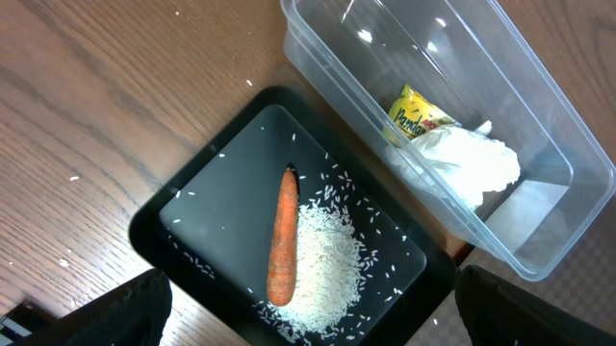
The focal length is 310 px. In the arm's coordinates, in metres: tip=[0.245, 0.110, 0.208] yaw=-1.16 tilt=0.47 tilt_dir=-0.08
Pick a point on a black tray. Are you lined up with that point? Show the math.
Black tray: at (199, 232)
Where the gripper would land: (257, 196)
Error right in the image ~ -0.055 m
Error up in the image ~ -0.033 m
Image right, in the arm's axes = (cos(yaw), sin(yaw)) = (cos(-1.16), sin(-1.16)) = (0.399, -0.917)
Image up, in the arm's axes = (-sin(yaw), cos(yaw)) = (0.917, 0.399)
Move = error right * image right + error up * image up = -0.055 * (0.399, -0.917) + (-0.033) * (0.917, 0.399) = (-0.052, 0.037) m
Target = tip + move = (0.245, 0.110) + (-0.052, 0.037) = (0.193, 0.147) m
Length of the move = sqrt((-0.052)**2 + 0.037**2) = 0.064 m
Lined up (within 0.02 m)? 0.064 >= 0.02, so no
